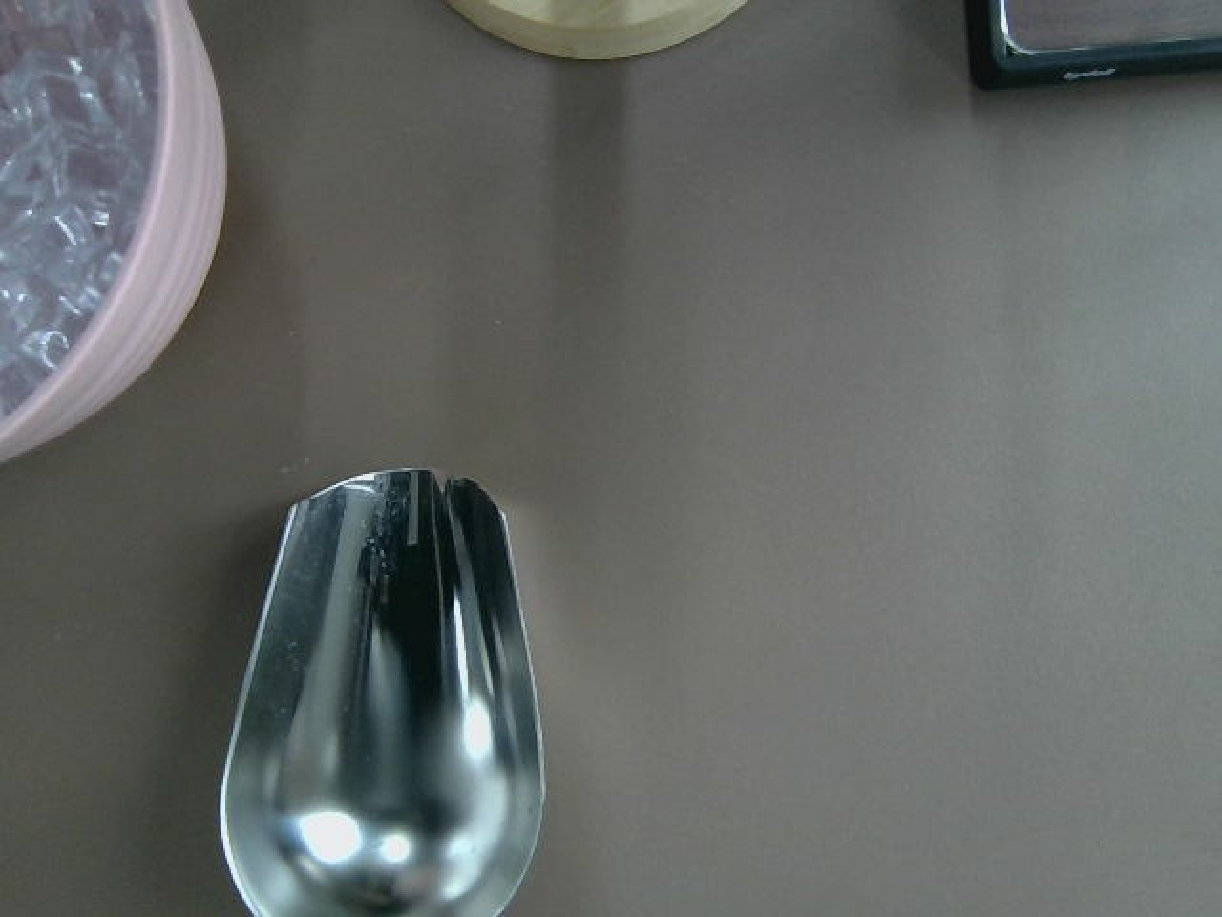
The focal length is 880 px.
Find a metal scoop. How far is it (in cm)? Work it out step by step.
Location: (384, 788)
Edges: (243, 693), (533, 693)
Span in pixels = 533 - 243 = 290 px
Physical span ≈ 8.9 cm
Depth = focal length * physical span / span in pixels = 880 * 8.9 / 290 = 27.0 cm
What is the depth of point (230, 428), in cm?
30.6
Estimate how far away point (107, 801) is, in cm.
30.9
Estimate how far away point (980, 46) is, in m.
0.288
